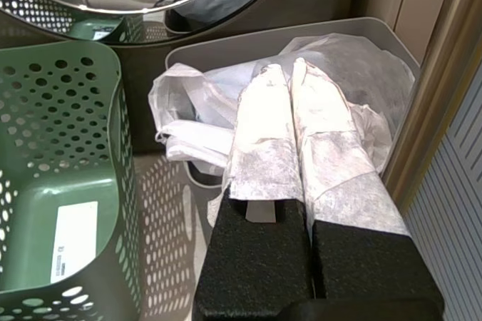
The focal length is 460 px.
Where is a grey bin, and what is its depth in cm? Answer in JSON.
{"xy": [209, 55], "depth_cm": 71.7}
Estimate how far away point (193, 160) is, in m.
0.550
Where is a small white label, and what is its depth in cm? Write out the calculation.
Pixel: (75, 217)
Opposite edges: (54, 240), (96, 242)
Size in the image = sqrt((96 - 54)**2 + (242 - 240)**2) = 42 px
Physical size ~ 7.3 cm
Distance from the camera = focal length * physical size / size in the image = 460 * 7.3 / 42 = 80.0 cm
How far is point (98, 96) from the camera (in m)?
0.757
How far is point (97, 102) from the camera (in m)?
0.768
